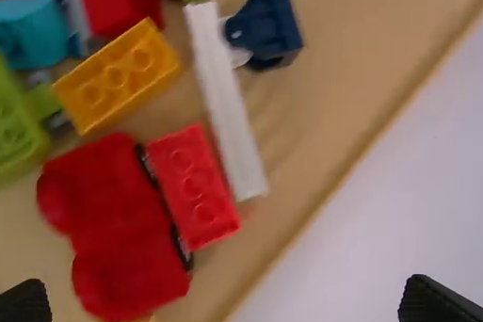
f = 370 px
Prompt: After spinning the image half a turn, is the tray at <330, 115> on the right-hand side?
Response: no

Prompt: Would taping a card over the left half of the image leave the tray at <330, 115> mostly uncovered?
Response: yes

